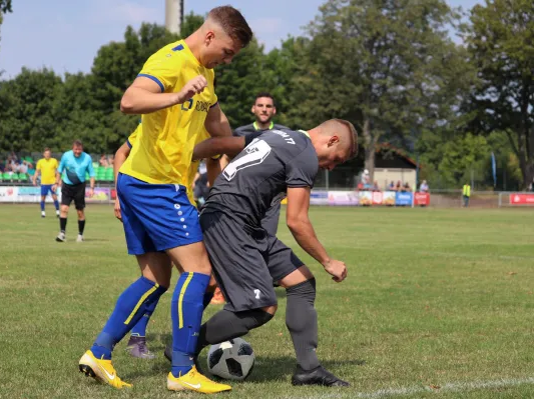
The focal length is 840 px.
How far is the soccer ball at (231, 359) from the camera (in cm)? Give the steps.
Opposite edges: (206, 359), (254, 359)
Real size ~ 31.6 cm
Apparent size = 254 - 206 = 48 px
Distance from the camera = focal length * real size / apparent size = 840 * 31.6 / 48 = 553.0 cm
